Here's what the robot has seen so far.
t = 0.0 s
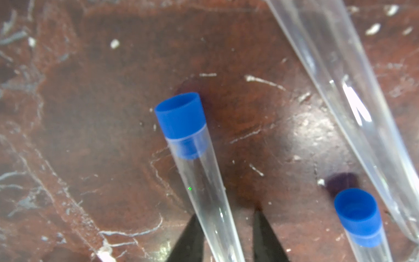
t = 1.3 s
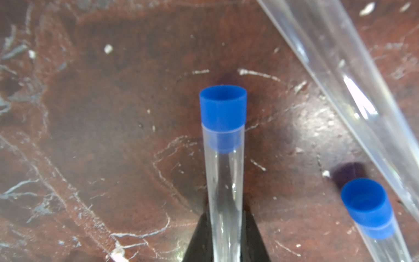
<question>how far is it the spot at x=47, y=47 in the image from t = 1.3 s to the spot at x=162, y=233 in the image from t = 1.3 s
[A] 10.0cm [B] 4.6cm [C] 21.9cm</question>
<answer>[A]</answer>
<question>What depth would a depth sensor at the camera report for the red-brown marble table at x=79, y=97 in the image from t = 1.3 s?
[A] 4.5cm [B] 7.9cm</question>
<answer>[B]</answer>
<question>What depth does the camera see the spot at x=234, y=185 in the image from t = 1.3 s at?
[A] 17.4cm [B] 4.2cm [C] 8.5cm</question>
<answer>[C]</answer>
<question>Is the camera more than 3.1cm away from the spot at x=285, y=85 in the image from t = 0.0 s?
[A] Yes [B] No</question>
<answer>[A]</answer>
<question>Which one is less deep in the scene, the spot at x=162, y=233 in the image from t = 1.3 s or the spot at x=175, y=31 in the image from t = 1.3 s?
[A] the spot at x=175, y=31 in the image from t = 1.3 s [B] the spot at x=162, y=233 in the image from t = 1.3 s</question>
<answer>[A]</answer>
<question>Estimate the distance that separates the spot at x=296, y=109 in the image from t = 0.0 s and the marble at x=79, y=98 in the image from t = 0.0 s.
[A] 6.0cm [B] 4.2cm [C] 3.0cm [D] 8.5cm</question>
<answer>[D]</answer>
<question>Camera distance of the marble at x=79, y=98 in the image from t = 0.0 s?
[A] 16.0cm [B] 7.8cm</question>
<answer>[B]</answer>
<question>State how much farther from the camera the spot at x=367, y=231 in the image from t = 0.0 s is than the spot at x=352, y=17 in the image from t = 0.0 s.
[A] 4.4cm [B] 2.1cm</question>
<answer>[B]</answer>
